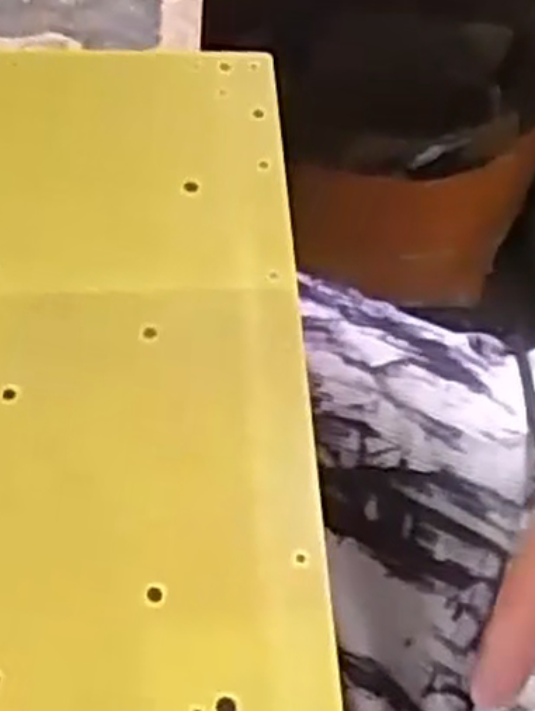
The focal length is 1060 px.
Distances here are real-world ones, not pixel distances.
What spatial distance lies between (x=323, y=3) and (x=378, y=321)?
626 mm

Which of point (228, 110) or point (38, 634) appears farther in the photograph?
point (228, 110)

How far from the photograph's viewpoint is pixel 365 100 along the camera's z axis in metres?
1.150

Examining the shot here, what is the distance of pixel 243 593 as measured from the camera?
1.034ft

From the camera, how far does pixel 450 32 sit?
1069 millimetres

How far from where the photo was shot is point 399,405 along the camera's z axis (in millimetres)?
485

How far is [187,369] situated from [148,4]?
0.532 feet

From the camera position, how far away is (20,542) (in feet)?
1.025

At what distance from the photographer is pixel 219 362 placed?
13.49 inches

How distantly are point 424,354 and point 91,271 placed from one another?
201 mm

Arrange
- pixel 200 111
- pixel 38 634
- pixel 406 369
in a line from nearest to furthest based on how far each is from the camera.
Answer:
pixel 38 634, pixel 200 111, pixel 406 369

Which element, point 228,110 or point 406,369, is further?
point 406,369

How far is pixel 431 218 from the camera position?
116.5 cm

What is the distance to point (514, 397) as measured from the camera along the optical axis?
49.0 centimetres

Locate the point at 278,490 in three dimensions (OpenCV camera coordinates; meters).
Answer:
(0.003, 0.039, 0.328)

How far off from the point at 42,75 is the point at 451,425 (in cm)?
23.2

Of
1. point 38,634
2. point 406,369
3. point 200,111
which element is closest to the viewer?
point 38,634

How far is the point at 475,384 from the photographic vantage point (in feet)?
1.613

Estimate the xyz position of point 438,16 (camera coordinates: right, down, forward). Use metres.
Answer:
(0.178, -0.351, 1.065)

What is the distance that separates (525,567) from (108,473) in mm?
123

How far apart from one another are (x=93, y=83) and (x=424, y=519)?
9.14 inches

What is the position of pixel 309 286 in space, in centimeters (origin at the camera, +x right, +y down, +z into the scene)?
(2.1, -3.5, 53.2)

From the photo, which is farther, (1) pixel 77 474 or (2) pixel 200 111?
(2) pixel 200 111
